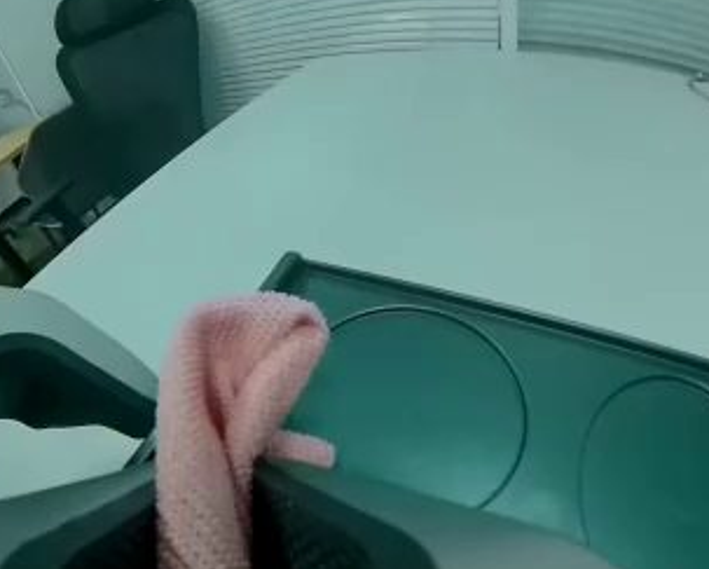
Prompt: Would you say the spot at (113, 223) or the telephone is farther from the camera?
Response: telephone not found

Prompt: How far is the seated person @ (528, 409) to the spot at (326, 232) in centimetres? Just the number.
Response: seated person not found

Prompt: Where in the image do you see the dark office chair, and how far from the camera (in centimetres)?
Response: (127, 90), 78.0cm

